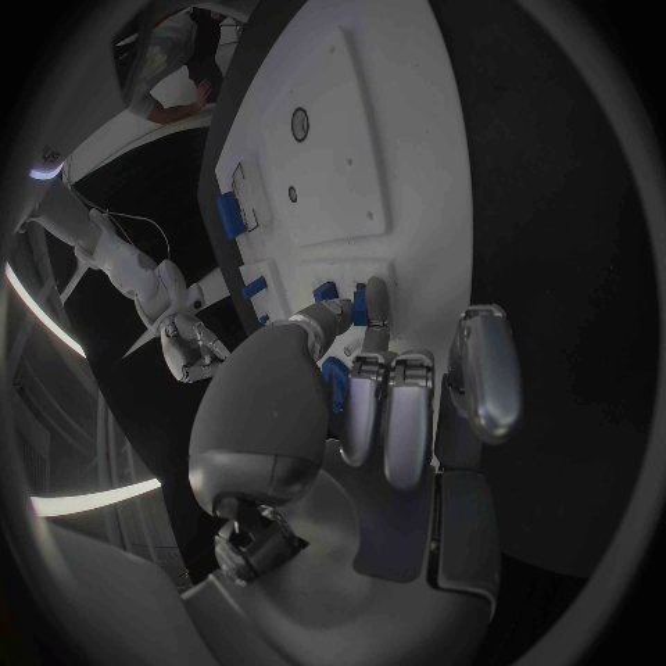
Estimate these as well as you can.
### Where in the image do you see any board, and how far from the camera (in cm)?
(x=347, y=125), 8.7 centimeters

